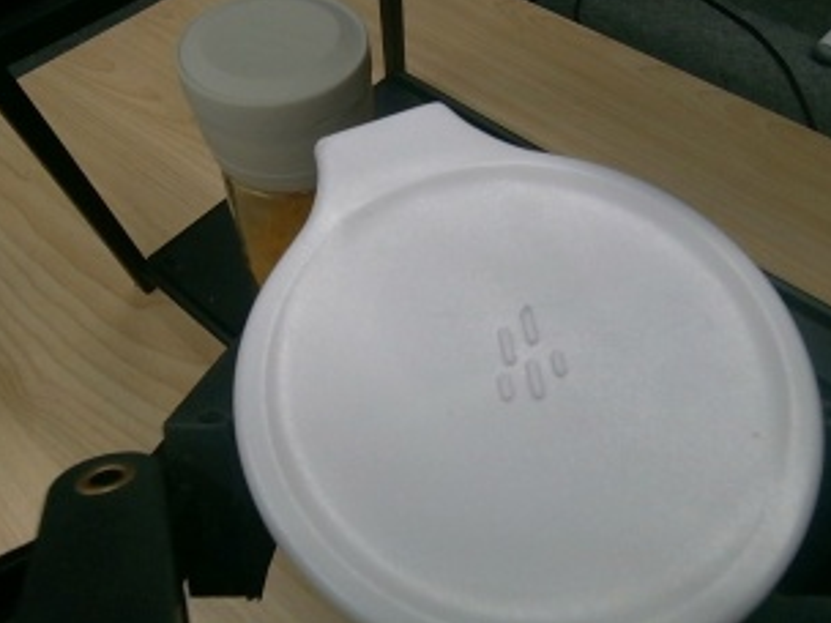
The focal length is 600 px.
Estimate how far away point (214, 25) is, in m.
0.17
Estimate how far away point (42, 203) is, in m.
0.34
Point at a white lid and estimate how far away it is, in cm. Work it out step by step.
Position in the image: (271, 50)
Opposite edges: (188, 102), (370, 79)
Size in the image = sqrt((370 - 188)^2 + (102 - 79)^2) = 183 px
Actual size ≈ 5.2 cm
Distance = focal length * actual size / size in the image = 600 * 5.2 / 183 = 17.0 cm
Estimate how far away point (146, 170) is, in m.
0.35
